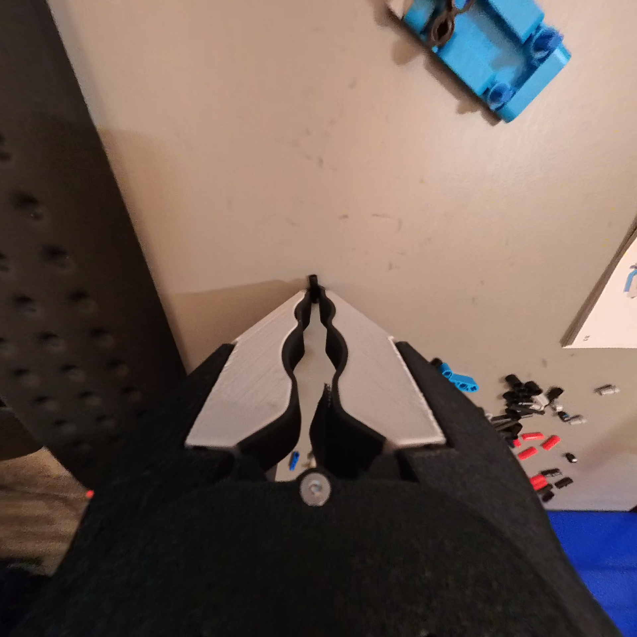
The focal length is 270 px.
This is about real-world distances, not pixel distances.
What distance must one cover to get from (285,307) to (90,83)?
0.381ft

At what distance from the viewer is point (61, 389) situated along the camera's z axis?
0.157 meters

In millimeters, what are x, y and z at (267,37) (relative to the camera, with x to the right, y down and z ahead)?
(-19, -104, 99)

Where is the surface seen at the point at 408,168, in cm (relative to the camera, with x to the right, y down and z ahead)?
(4.1, -6.9, 12.3)

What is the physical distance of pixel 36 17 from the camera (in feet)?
0.297

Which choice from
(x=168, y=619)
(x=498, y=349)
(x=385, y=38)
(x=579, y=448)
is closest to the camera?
(x=168, y=619)

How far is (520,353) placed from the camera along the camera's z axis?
18.1 cm

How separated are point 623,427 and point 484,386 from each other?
0.464ft

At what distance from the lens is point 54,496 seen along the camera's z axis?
1.629m

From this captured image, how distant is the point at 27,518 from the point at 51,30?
9.429 feet

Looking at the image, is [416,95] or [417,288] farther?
[417,288]

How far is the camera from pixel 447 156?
0.120m

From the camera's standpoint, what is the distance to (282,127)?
0.373 feet

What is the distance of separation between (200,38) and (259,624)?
0.533 feet

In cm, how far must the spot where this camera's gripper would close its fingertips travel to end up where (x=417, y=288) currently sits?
5.8

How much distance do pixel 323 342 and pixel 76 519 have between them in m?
2.656

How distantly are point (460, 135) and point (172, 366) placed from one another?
0.653 feet

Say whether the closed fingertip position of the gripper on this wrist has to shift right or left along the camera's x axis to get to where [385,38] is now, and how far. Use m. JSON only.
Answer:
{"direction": "right", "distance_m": 0.026}

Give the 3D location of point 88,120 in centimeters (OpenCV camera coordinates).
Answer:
(-9.4, -8.1, 11.0)

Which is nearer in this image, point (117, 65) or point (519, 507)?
point (519, 507)

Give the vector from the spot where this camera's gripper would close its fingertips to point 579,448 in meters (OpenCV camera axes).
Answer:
(0.234, 0.131, 0.087)

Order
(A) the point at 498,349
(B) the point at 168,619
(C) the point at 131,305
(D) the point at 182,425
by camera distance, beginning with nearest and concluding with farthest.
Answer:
(B) the point at 168,619
(D) the point at 182,425
(C) the point at 131,305
(A) the point at 498,349

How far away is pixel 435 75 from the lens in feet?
0.345

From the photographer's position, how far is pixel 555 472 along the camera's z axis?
0.829ft

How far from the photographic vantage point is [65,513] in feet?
5.738

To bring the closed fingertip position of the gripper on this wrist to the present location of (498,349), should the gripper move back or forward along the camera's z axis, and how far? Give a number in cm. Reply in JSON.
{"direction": "forward", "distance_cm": 2.7}

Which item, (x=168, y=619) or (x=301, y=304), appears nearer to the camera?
(x=168, y=619)
